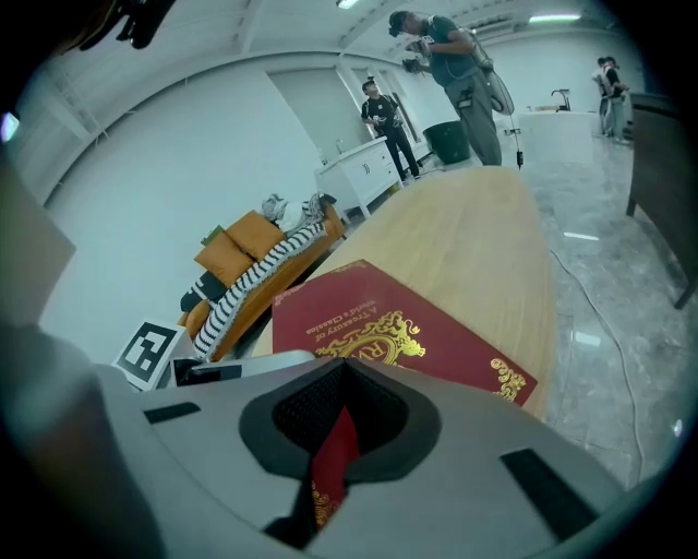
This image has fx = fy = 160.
Question: In this picture, how far from the camera is pixel column 229, row 145?
[A] 4.7 m [B] 9.1 m [C] 1.2 m [D] 2.4 m
Answer: [C] 1.2 m

Question: Distance from camera to pixel column 236, row 176: does it exceed 0.57 m?
[A] Yes [B] No
Answer: [A] Yes

Question: How far does pixel column 348, row 147 lie from the point of view of this shot?
[A] 2.2 m [B] 4.4 m
Answer: [A] 2.2 m

Question: Could you tell me how far apart pixel column 264, row 132 and pixel column 229, row 145 really are?
[A] 0.1 m [B] 0.4 m [C] 0.2 m [D] 0.3 m
Answer: [B] 0.4 m

Question: Guess how far pixel column 264, row 132 is from the lens.
[A] 2.4 m [B] 0.8 m [C] 1.4 m
Answer: [C] 1.4 m

Question: Roughly how far is pixel column 482, row 210 from pixel column 247, row 268 in the actual scene?
[A] 5.4 m [B] 1.6 m [C] 10.0 m [D] 2.9 m
Answer: [B] 1.6 m

